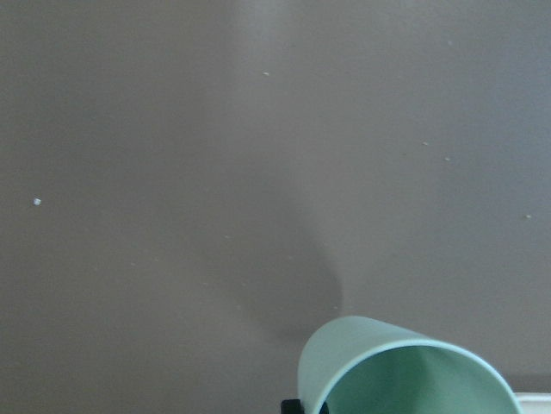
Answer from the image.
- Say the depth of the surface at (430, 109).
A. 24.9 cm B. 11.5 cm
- A.
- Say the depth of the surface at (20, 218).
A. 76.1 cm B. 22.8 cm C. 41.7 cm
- B.
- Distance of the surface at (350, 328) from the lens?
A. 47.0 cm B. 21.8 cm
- B.
